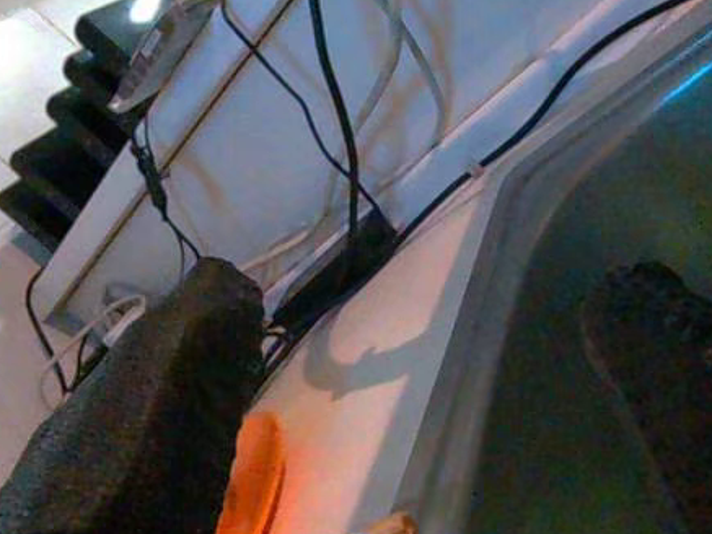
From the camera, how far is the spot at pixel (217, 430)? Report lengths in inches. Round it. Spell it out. Three inches
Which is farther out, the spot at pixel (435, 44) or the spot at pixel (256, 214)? The spot at pixel (256, 214)
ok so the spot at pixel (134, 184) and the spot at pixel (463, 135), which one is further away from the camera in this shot The spot at pixel (134, 184)
